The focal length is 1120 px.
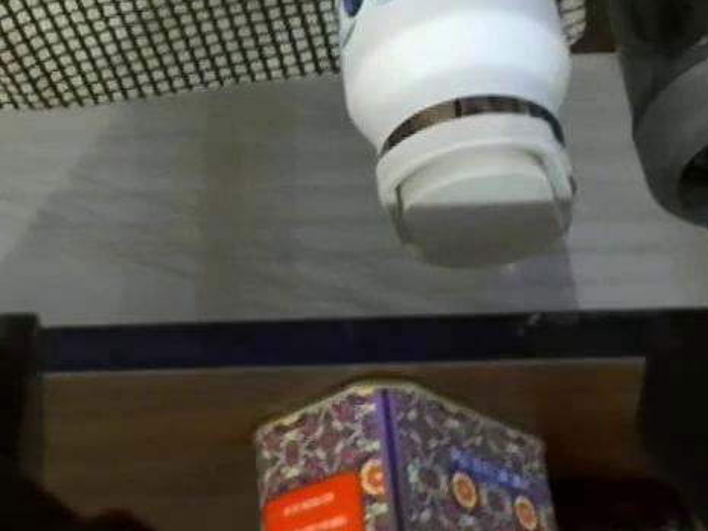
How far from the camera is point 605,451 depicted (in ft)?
0.971

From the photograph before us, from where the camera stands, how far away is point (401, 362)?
250 millimetres

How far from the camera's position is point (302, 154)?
0.837 meters

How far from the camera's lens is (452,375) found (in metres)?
0.255

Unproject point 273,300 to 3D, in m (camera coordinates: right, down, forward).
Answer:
(-0.057, 0.024, 0.771)

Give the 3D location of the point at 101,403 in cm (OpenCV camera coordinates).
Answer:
(-5.8, 3.2, 25.1)

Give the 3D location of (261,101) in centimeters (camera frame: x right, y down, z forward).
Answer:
(-7.2, -12.6, 85.7)

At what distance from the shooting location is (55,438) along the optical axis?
26.4 cm

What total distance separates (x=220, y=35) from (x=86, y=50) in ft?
0.260

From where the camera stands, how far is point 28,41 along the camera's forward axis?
2.047ft

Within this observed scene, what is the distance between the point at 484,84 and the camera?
0.376 m

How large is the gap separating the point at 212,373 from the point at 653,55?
0.273m

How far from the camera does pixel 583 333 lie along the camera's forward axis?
25.7cm

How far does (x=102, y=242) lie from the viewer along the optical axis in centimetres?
77.5
